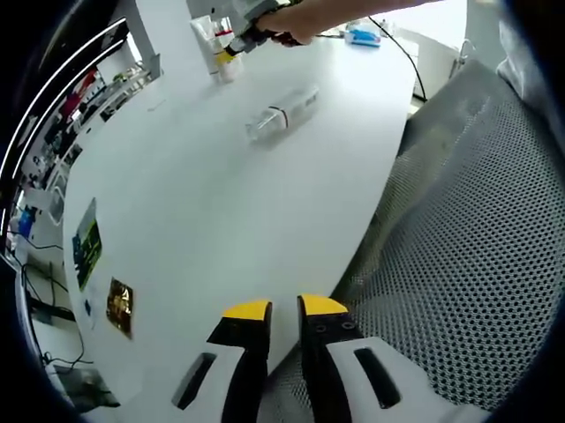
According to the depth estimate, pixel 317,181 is 0.177 m from the camera.
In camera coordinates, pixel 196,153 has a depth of 0.221 m.
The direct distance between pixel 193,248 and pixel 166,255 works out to 0.036 m.
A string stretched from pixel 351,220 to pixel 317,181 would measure 0.050 m.
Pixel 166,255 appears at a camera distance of 0.158 m.
